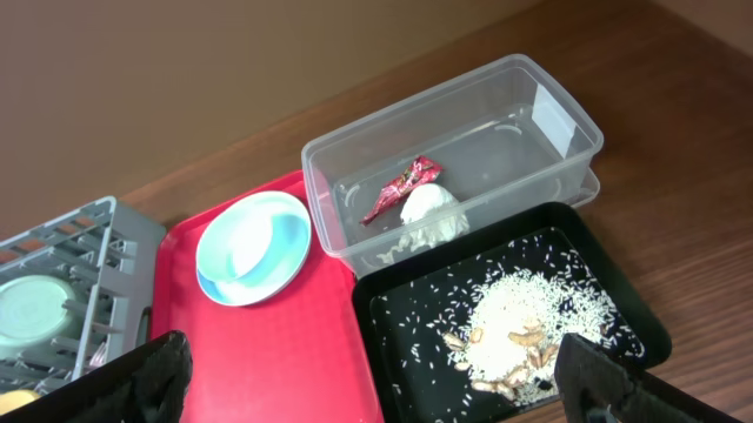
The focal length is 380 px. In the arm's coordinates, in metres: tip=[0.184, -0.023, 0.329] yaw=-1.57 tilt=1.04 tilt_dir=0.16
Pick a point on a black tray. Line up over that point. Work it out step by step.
Black tray: at (421, 393)
Where the gripper would land: below the picture
Offset right in the picture ≈ -0.043 m
Offset up in the picture ≈ 0.037 m
Picture right, in the arm's axes = (cos(yaw), sin(yaw)) = (cos(-1.57), sin(-1.57)) = (0.001, -1.000)
Picture up, in the arm's axes = (-sin(yaw), cos(yaw)) = (1.000, 0.001)
Move = offset right * picture right + offset up * picture up = -0.043 * (0.001, -1.000) + 0.037 * (1.000, 0.001) = (0.037, 0.043) m
New position = tip + move = (0.184, -0.023) + (0.037, 0.043) = (0.221, 0.020) m
Distance to move = sqrt(0.037^2 + 0.043^2) = 0.057 m
Lined up before the move (within 0.02 m)? 0.057 >= 0.02, so no
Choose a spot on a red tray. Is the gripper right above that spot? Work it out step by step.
Red tray: at (280, 364)
Where the gripper would land: below the picture
Offset right in the picture ≈ -0.213 m
Offset up in the picture ≈ 0.074 m
Picture right, in the arm's axes = (cos(yaw), sin(yaw)) = (cos(-1.57), sin(-1.57)) = (0.001, -1.000)
Picture up, in the arm's axes = (-sin(yaw), cos(yaw)) = (1.000, 0.001)
Move = offset right * picture right + offset up * picture up = -0.213 * (0.001, -1.000) + 0.074 * (1.000, 0.001) = (0.074, 0.213) m
New position = tip + move = (0.184, -0.023) + (0.074, 0.213) = (0.258, 0.190) m
Distance to move = sqrt(0.074^2 + 0.213^2) = 0.225 m
Lined up (within 0.02 m)? 0.225 >= 0.02, so no
